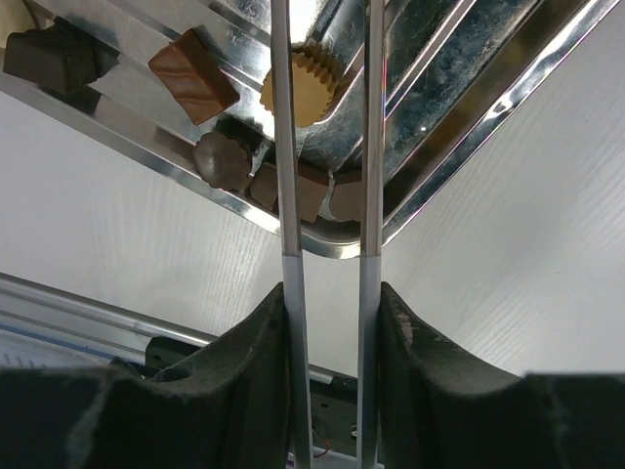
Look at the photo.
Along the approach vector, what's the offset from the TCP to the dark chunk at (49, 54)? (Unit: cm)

8.7 centimeters forward.

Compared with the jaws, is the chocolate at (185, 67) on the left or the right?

My answer: left.

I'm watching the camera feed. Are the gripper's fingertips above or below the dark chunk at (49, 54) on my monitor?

The gripper's fingertips appear below the dark chunk at (49, 54) in the image.

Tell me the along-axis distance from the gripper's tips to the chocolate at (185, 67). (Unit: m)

Close to 0.085 meters.

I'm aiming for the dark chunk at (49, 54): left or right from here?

The answer is left.

